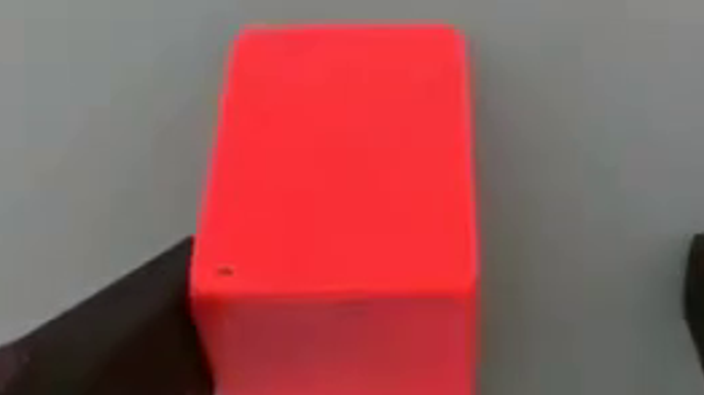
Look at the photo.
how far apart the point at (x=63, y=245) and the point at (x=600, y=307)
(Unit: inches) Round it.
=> 3 inches
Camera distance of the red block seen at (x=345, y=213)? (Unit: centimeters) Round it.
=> 9 centimeters
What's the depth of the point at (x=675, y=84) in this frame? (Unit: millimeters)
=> 105 millimeters
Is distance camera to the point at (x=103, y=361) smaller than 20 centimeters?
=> yes
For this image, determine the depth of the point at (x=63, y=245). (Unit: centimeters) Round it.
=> 12 centimeters
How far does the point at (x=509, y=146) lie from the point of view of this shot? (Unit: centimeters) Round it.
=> 11 centimeters
